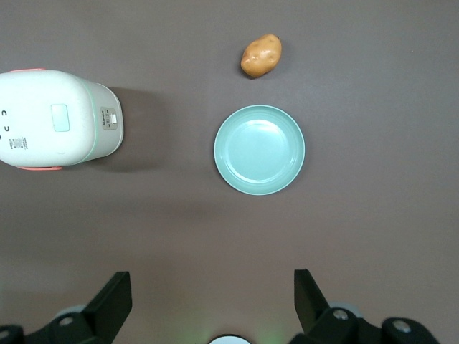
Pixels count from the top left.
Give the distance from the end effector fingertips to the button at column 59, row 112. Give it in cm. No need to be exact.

43

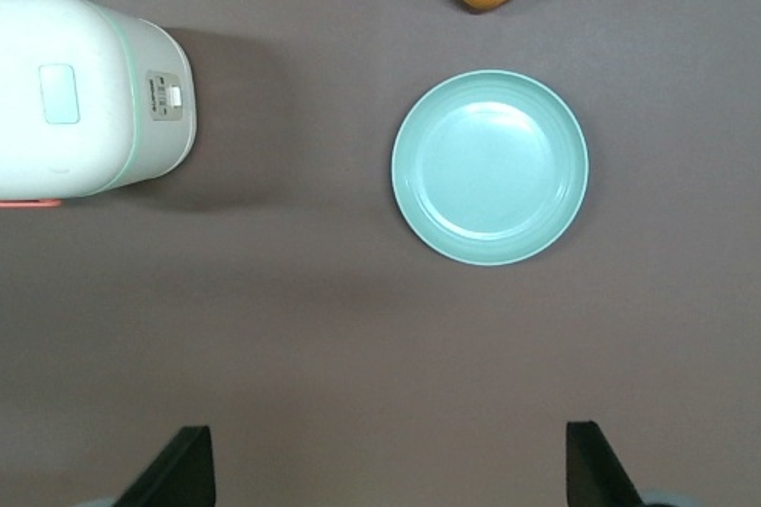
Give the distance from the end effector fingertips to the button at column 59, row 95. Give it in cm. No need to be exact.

42

